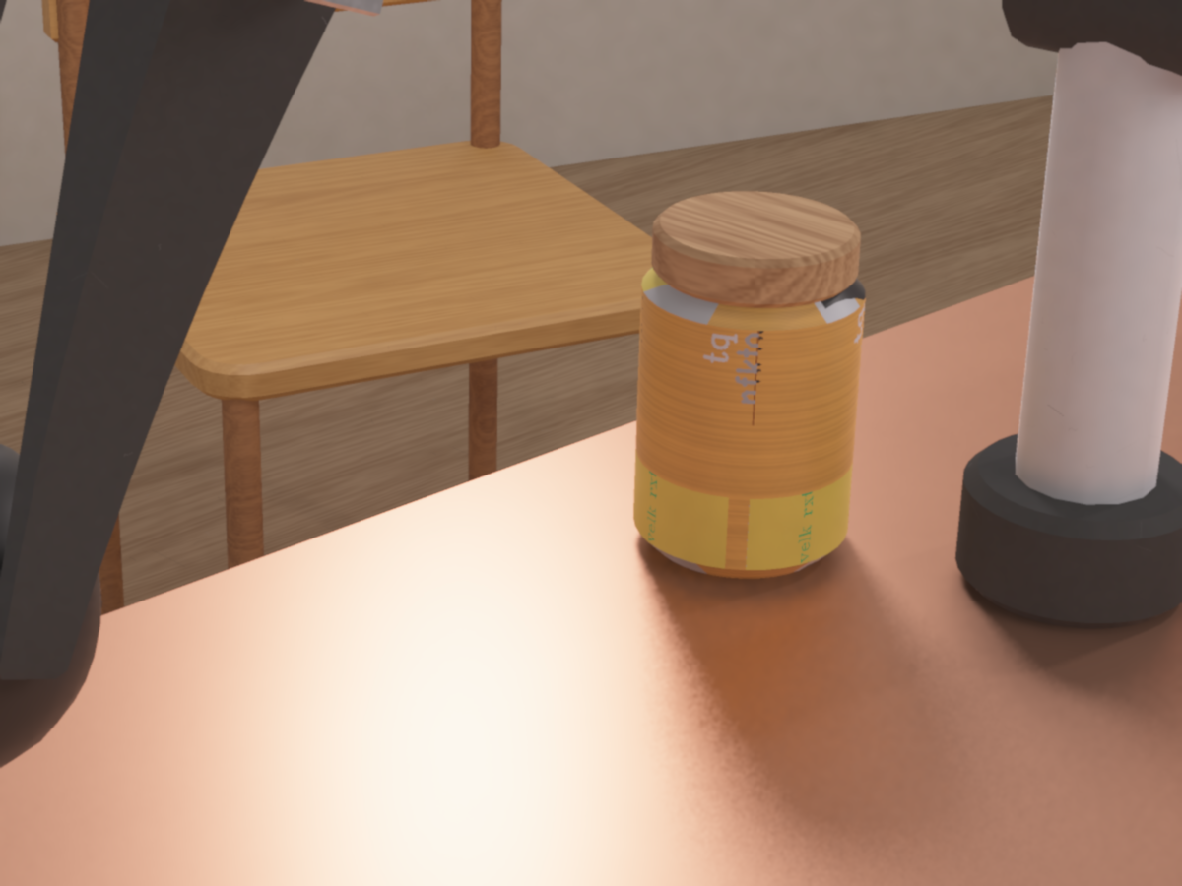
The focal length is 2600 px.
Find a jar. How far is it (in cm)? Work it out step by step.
Location: (748, 383)
Opposite edges: (736, 577), (759, 192)
Apparent size = √((759 − 736)² + (577 − 192)²) = 386 px
Real size ≈ 11.6 cm
Depth = focal length × real size ÷ apparent size = 2600 × 11.6 ÷ 386 = 78.1 cm
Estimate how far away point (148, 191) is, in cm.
34.4
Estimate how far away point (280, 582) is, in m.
0.77
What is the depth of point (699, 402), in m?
0.75
